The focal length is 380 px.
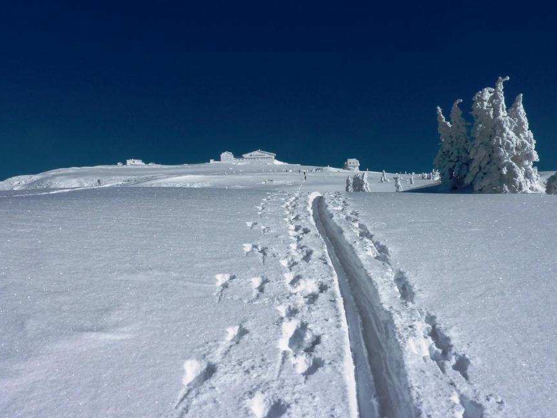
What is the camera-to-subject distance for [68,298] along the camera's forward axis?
18.6 feet

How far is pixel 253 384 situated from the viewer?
14.3ft

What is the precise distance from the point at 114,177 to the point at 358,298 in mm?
77591

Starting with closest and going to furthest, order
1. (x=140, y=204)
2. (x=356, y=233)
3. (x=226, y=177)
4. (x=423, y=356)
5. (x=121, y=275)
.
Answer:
(x=423, y=356) < (x=121, y=275) < (x=356, y=233) < (x=140, y=204) < (x=226, y=177)

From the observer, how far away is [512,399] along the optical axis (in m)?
4.27

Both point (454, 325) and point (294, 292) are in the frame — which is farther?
point (294, 292)

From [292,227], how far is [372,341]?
20.7 feet

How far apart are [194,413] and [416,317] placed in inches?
142

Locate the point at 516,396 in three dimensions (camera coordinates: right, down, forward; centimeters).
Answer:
(259, 205, 431)

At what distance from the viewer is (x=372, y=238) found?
10.4 metres

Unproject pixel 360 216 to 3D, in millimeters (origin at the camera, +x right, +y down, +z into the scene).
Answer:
(2796, 267, 13361)

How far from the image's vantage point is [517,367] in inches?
188

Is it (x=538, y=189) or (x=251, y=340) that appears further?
(x=538, y=189)

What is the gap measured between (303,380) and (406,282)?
3.55m

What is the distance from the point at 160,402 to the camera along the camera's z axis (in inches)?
155

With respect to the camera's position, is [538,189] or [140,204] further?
[538,189]

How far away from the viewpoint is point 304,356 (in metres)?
5.01

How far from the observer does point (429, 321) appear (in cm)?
587

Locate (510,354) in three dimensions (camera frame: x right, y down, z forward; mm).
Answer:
(2938, 1850, 5031)

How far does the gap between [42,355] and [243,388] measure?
2384 millimetres

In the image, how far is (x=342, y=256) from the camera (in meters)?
9.21

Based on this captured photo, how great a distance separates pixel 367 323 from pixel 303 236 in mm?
4659

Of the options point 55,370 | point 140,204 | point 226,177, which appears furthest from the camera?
point 226,177
